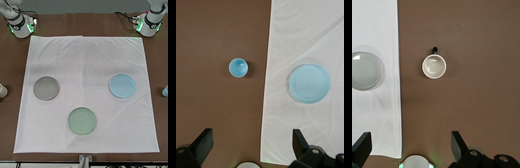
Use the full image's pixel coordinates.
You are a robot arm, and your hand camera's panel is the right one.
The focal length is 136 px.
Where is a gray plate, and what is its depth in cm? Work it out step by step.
Location: (362, 71)
Edges: (361, 52), (361, 90)
Size in the image = 90 - 52 = 38 px
Actual size ~ 18.4 cm
Distance = focal length * actual size / size in the image = 136 * 18.4 / 38 = 65.9 cm
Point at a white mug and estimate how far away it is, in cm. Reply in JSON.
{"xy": [434, 66], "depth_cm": 62.2}
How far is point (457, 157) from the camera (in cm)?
12.4
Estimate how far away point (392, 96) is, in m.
0.665
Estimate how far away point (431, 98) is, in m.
0.658
